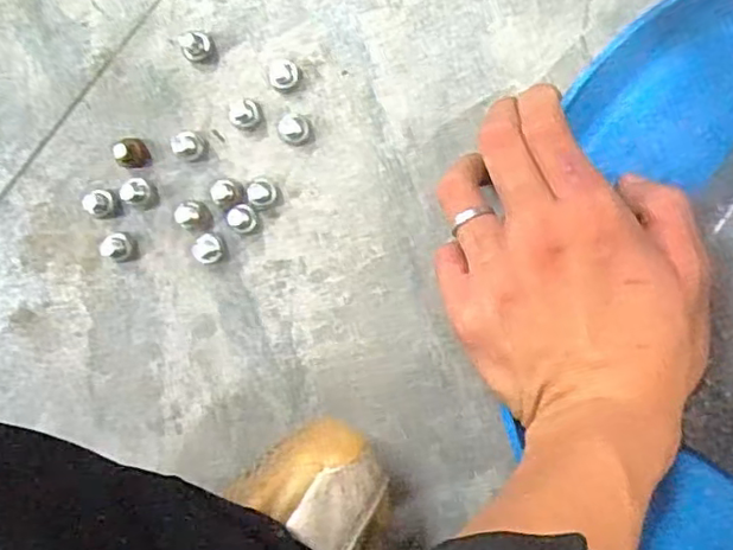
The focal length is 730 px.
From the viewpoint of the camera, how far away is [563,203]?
0.274 m

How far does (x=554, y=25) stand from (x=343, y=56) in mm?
95

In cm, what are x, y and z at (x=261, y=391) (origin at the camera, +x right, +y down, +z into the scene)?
(-5.0, 5.6, 35.0)

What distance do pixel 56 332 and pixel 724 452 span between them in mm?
312

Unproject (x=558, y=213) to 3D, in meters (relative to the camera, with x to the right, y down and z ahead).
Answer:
(0.072, -0.023, 0.273)

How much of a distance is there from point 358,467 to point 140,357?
14.1 cm

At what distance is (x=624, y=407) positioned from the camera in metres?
0.254

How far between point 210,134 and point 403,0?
10.9 centimetres

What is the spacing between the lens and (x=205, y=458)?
13.96 inches

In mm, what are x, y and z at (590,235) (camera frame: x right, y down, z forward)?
(82, -15, 269)

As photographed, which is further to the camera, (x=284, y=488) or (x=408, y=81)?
(x=408, y=81)

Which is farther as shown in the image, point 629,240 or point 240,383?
point 240,383

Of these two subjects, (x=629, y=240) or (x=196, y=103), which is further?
(x=196, y=103)

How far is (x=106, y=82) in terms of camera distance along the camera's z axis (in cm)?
35.3

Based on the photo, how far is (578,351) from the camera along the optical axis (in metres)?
0.272

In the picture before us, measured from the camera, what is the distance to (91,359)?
1.188 feet

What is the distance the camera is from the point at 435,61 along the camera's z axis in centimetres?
32.9

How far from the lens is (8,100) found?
35.8 centimetres

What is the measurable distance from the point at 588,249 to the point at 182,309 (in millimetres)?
193

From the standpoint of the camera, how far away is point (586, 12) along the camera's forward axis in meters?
0.319

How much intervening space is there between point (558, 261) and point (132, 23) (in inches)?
9.09
